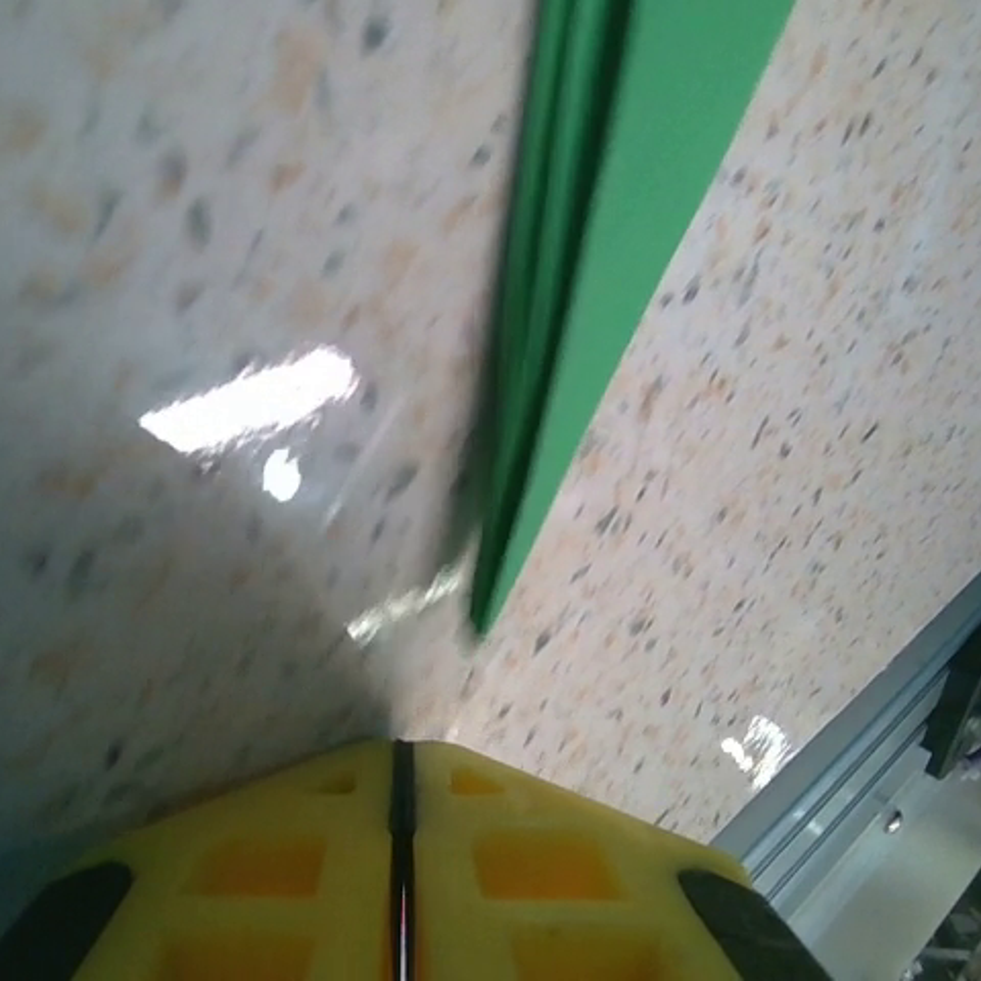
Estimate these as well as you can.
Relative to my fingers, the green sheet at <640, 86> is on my right.
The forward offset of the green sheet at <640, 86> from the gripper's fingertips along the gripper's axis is 15 mm.
